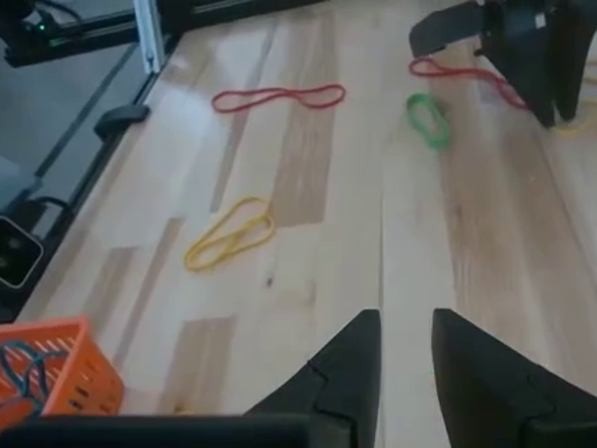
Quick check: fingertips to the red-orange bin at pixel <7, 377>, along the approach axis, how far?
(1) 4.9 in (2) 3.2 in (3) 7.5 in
(1) 4.9 in

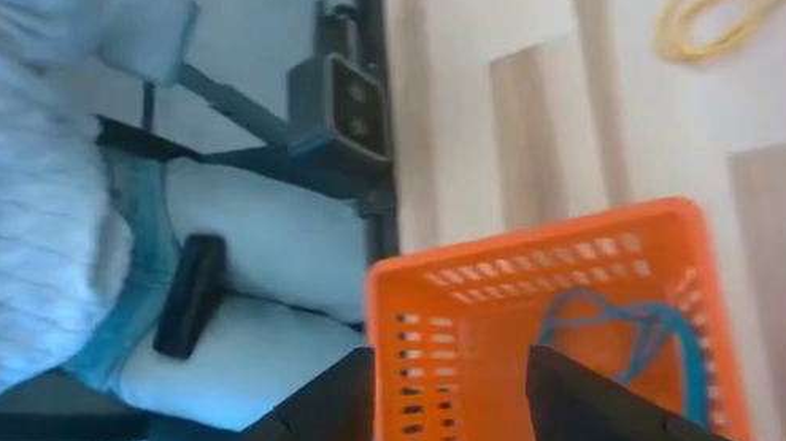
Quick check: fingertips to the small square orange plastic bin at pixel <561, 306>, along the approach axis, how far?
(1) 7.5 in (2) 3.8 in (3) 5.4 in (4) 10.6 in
(2) 3.8 in

